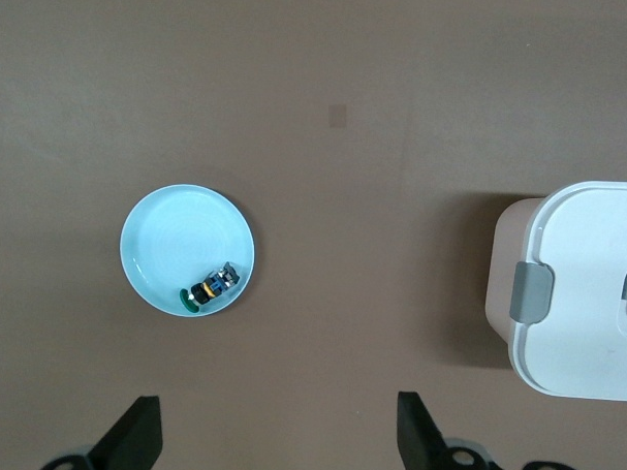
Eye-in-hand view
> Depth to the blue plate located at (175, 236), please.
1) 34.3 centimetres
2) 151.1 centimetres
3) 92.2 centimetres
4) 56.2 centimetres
4
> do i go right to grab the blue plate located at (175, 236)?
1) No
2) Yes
1
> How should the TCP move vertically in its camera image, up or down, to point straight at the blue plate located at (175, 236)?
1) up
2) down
1
